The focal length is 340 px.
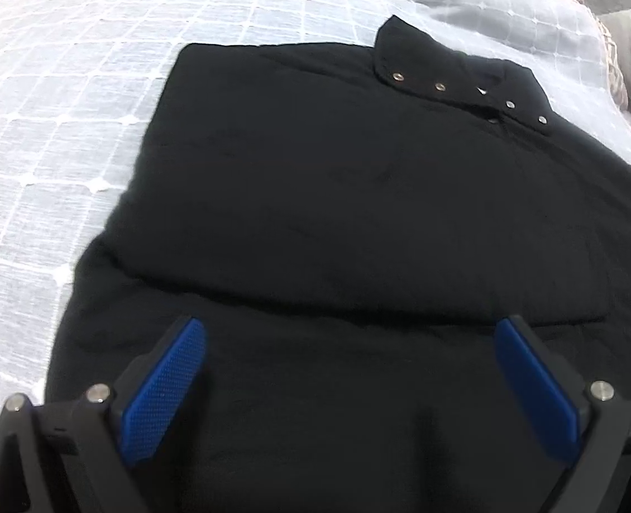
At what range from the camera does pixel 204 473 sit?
0.331 ft

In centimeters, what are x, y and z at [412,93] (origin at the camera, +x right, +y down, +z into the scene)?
(8.1, -13.7, 25.4)

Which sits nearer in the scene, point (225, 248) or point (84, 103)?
point (225, 248)

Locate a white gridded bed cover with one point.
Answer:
(44,139)

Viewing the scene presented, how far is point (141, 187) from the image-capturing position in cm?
15.1

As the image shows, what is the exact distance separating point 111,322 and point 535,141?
36.7 centimetres

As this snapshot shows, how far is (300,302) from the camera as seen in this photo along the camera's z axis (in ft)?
0.47

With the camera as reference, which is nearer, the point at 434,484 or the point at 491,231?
the point at 434,484

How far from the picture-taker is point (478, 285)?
159 millimetres

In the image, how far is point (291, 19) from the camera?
12.64 inches

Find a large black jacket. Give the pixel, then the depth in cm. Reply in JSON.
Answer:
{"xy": [362, 206], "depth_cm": 17.4}

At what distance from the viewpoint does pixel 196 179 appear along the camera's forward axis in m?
0.16

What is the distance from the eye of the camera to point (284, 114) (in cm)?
20.7

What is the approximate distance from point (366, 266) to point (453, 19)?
536 millimetres

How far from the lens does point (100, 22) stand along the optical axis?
26.2 cm

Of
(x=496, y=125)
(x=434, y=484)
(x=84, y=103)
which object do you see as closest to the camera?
(x=434, y=484)

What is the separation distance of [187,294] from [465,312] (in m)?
0.13

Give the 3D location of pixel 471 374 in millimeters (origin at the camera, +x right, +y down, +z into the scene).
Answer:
(71, 57, 142)

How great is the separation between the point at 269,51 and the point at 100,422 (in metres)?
0.27
